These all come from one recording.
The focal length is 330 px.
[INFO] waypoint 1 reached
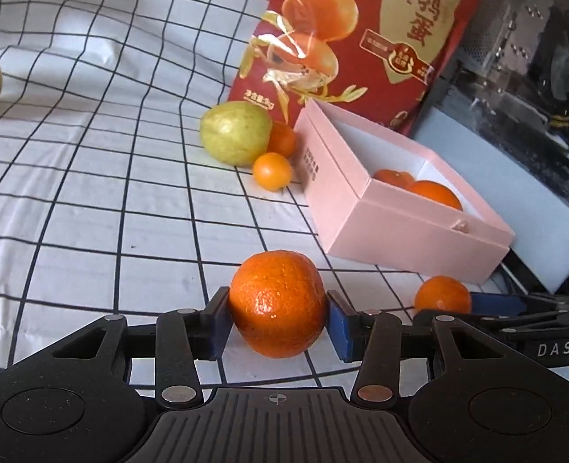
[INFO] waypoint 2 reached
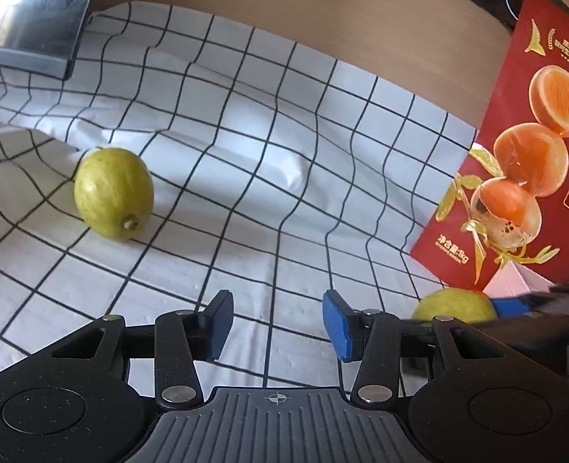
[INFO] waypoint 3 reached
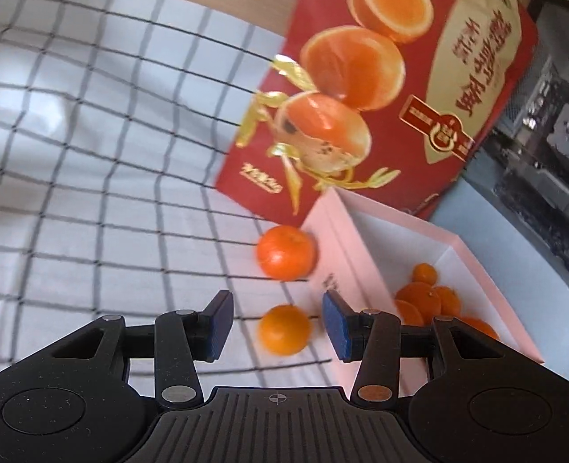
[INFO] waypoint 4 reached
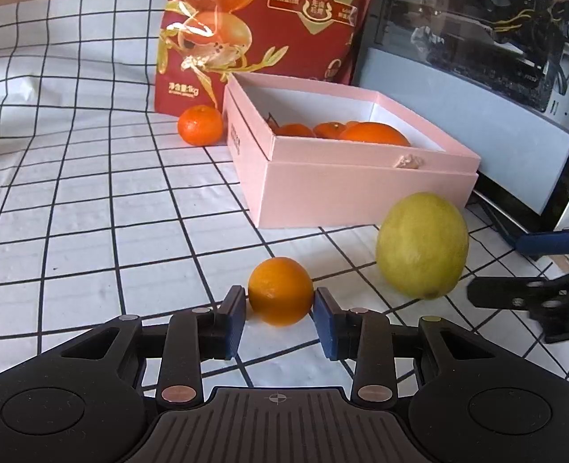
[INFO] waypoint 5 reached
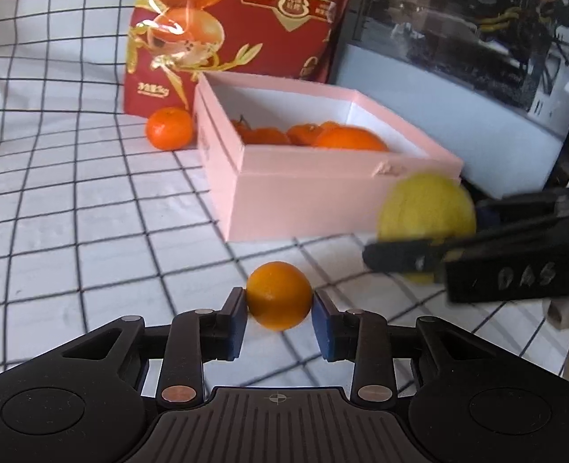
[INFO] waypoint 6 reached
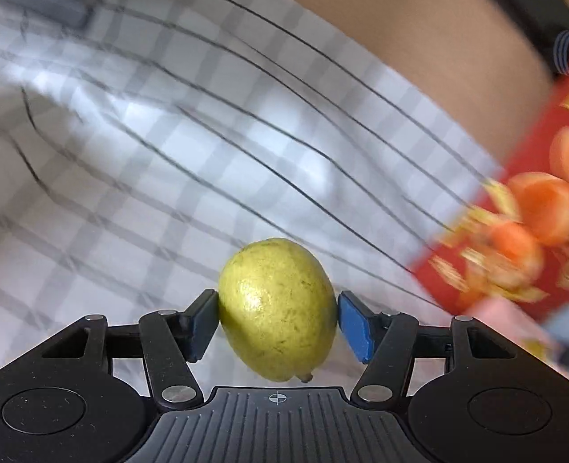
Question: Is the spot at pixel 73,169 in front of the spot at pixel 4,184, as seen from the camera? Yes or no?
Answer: No

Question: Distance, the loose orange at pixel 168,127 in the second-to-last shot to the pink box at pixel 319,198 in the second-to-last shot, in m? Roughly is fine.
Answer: 0.16

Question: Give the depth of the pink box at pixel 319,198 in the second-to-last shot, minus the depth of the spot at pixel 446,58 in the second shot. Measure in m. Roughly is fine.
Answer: -0.09

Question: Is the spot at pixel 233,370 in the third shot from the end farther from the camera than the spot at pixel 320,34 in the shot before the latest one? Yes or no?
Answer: No

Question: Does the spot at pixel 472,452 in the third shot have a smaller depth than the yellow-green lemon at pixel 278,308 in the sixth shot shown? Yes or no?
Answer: Yes

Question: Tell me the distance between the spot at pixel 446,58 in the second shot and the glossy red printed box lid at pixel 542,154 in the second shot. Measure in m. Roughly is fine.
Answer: 0.15

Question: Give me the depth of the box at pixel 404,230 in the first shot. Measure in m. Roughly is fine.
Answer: 0.24

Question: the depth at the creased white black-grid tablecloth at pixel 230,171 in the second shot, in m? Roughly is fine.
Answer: 0.28

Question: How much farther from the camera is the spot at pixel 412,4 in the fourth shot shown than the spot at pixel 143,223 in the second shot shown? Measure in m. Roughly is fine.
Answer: 0.16

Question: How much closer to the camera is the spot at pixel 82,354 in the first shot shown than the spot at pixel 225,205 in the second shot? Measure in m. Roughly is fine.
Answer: 0.21

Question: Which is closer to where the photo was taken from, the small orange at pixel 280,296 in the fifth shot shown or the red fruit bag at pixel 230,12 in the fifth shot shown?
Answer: small orange

